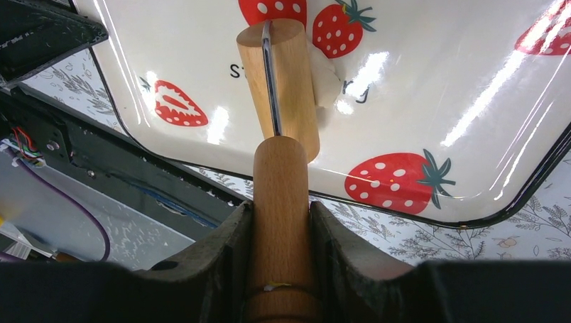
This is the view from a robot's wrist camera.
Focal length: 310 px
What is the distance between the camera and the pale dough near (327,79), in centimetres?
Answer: around 21.7 centimetres
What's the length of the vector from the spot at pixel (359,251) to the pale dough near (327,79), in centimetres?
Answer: around 15.7 centimetres
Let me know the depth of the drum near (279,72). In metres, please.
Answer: around 0.173 metres
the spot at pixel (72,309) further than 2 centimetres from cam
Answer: yes
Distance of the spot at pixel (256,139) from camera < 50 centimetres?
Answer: yes
